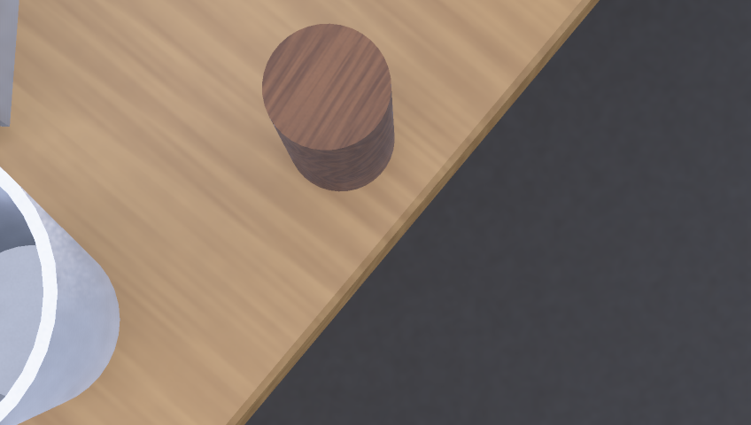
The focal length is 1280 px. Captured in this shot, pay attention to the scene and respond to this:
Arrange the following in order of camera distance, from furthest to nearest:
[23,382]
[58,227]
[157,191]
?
1. [157,191]
2. [58,227]
3. [23,382]

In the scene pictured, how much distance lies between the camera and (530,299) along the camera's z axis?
1174 mm

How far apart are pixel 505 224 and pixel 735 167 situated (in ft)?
0.723

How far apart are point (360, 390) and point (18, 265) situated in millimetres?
808

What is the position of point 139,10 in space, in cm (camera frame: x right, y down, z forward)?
(-7.2, -6.2, 39.1)

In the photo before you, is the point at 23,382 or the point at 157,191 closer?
the point at 23,382

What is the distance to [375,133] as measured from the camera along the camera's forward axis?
1.056ft

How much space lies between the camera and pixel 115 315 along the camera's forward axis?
369mm

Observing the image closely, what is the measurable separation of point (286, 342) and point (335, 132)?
0.086 metres

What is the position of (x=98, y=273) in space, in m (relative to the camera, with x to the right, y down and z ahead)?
(-0.077, 0.017, 0.354)

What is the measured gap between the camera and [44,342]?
10.66 inches

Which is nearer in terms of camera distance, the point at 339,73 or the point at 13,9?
the point at 339,73

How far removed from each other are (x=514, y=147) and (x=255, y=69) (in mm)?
823

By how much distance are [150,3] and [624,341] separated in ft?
2.788

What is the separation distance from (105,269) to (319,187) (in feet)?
0.224

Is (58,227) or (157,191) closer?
(58,227)

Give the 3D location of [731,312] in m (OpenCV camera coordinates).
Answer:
(0.326, 0.091, 1.168)

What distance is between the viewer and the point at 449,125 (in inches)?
15.12

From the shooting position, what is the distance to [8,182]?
0.276 meters

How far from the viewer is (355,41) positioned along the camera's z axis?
0.319 m

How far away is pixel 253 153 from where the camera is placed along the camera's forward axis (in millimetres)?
384

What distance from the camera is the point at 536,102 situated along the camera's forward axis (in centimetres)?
119.9

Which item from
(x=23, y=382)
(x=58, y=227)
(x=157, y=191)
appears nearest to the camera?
(x=23, y=382)
